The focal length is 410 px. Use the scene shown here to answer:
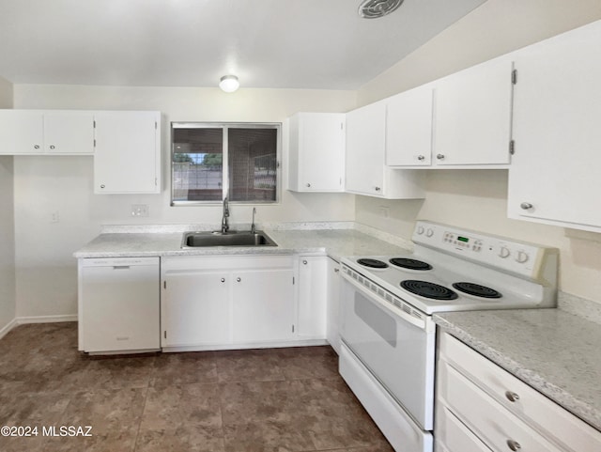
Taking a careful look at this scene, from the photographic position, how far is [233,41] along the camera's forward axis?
8.73ft

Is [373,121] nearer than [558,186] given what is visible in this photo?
No

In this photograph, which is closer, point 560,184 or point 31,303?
point 560,184

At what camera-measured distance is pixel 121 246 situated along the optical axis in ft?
10.5

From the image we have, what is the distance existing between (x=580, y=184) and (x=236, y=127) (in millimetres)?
3137

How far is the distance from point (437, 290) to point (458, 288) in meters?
0.15

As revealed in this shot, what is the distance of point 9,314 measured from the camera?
3.68 meters

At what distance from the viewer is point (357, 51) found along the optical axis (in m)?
2.90

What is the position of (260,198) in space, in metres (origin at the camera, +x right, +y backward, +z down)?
(-0.40, -4.07, -0.27)

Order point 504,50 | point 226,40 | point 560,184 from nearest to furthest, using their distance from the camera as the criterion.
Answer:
point 560,184, point 504,50, point 226,40

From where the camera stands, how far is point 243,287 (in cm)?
321

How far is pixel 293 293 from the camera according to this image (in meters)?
3.29

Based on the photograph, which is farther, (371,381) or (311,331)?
(311,331)

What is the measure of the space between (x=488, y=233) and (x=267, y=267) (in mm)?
1668

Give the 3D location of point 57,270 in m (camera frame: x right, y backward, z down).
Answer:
(-2.28, -3.83, 0.41)

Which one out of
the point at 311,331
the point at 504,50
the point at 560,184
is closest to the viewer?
the point at 560,184

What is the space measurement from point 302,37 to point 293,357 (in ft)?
7.65

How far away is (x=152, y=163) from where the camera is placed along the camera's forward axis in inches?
137

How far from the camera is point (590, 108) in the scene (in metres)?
1.32

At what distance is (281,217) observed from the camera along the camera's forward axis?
4090 millimetres

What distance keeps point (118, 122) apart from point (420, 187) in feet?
8.12

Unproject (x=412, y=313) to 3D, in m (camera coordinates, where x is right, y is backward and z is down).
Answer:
(0.50, -1.83, 0.39)

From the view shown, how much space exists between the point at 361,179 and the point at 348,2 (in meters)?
1.37
